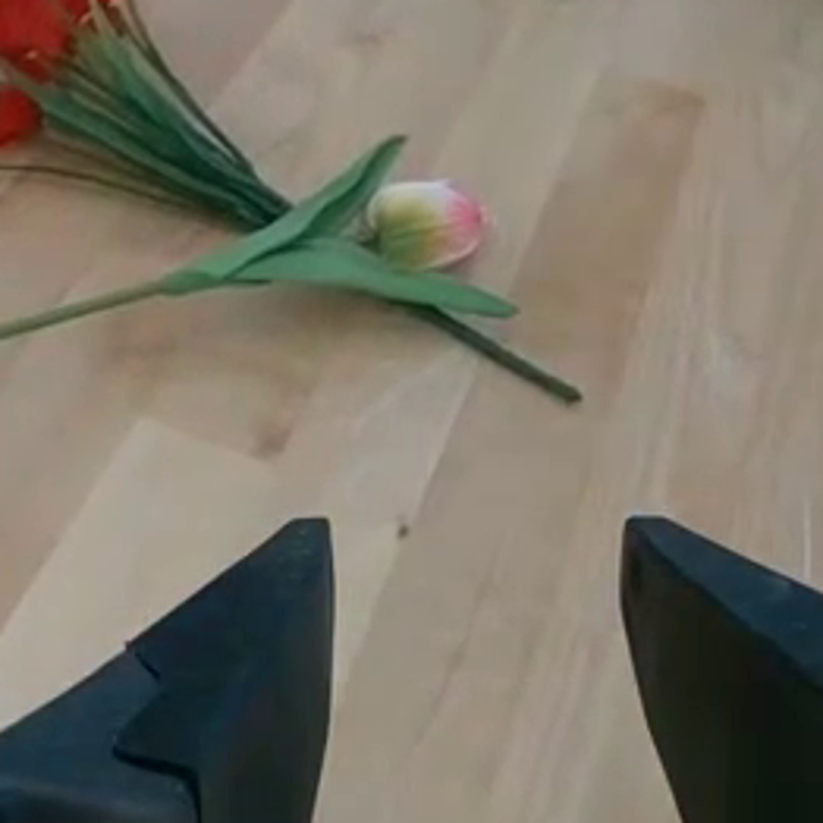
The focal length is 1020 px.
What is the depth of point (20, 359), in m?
0.34
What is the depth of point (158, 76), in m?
0.41
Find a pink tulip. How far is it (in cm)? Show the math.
Pixel: (428, 224)
Edges: (369, 224), (485, 224)
Size in the image = 485 - 369 = 116 px
Real size ≈ 4.2 cm
Distance from the camera = focal length × real size / size in the image = 1020 × 4.2 / 116 = 36.9 cm
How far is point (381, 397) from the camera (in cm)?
34.1
